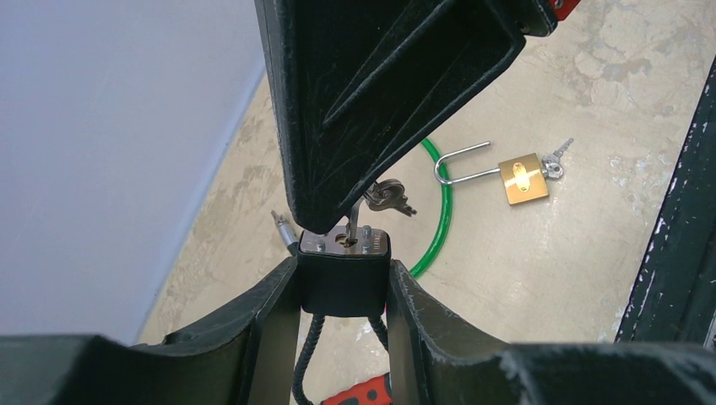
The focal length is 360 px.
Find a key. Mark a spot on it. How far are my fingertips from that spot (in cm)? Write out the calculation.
Where the fingertips would meet: pixel (344, 265), depth: about 14.8 cm
Key: pixel (386, 196), depth: about 12.9 cm
Ahead = object depth - fingertip depth = 12.9 - 14.8 = -1.9 cm
Right of the fingertips: about 1.6 cm
Down from the fingertips: about -2.8 cm
Distance = sqrt(ahead^2 + right^2 + down^2) = sqrt((-1.9)^2 + 1.6^2 + (-2.8)^2) = 3.7 cm
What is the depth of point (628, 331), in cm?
35.6
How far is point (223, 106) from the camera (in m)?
0.751
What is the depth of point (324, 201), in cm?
10.9
